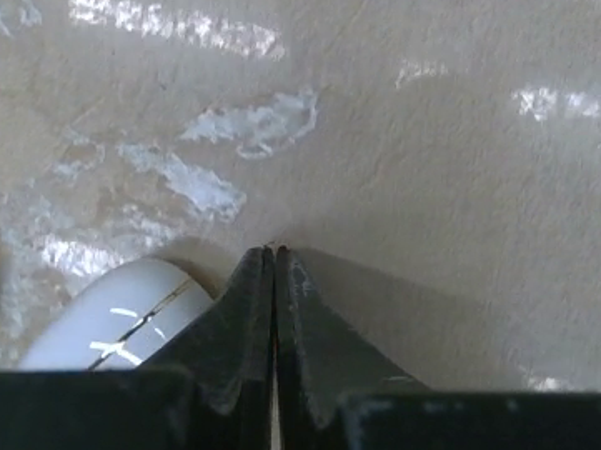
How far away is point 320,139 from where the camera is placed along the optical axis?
0.484ft

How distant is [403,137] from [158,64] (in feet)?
0.20

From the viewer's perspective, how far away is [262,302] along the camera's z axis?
10.8 centimetres

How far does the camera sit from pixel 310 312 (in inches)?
4.06

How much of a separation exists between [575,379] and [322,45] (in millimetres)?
91

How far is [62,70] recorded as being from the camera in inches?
6.21

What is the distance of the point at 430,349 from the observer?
0.15 meters

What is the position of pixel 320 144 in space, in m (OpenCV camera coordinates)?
(0.004, -0.018, 0.148)

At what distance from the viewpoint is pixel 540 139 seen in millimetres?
138

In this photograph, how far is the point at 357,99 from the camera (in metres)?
0.14

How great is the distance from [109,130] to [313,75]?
0.05 metres

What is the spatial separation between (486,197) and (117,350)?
0.281ft

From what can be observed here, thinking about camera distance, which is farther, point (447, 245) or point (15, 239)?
point (15, 239)

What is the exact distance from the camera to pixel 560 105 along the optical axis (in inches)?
5.38

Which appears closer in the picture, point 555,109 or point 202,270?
point 555,109

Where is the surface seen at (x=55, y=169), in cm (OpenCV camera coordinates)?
(-6.1, -1.4, 16.2)

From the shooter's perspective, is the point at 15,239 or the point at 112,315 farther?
the point at 15,239

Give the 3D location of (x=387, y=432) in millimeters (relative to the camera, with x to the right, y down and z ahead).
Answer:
(4, 10, 33)

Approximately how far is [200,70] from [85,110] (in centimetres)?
3.1

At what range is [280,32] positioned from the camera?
0.15m

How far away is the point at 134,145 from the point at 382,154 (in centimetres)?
6.0
